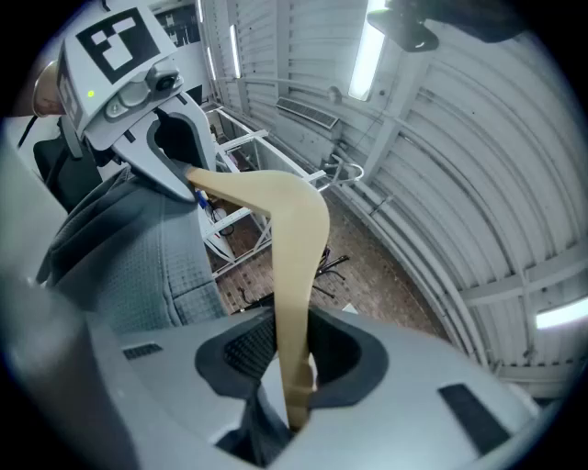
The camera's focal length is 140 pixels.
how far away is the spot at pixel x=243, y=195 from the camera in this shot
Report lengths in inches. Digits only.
4.5
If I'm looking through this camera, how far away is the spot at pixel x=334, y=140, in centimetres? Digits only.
153.1
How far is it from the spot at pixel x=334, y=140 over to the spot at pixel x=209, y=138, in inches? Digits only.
74.1
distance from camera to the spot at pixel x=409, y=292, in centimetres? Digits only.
129.2
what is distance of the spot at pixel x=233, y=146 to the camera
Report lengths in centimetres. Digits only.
126.1
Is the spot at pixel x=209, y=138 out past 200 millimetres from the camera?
no
